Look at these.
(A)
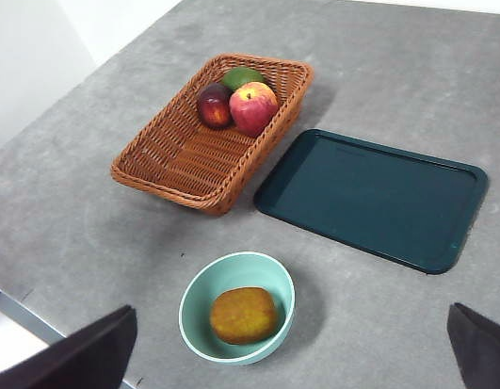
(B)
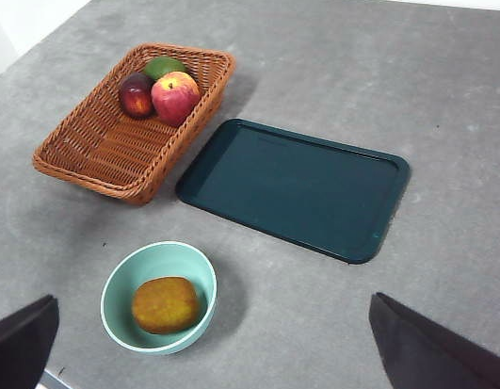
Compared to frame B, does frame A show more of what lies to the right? No
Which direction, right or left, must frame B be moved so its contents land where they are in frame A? Right
